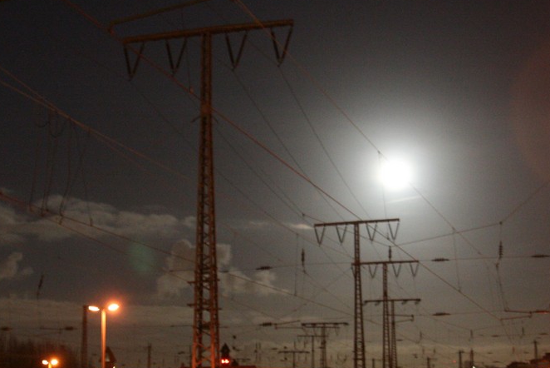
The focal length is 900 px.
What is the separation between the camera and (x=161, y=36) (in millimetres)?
30613

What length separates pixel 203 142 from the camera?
33.7m

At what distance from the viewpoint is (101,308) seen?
35.1 meters

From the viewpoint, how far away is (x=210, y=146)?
33.5m

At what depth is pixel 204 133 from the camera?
33.7m

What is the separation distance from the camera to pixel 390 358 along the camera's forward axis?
70928 mm

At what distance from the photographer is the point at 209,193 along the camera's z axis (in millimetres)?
33321

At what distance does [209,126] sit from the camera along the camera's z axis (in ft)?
110

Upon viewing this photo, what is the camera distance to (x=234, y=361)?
44.7 metres
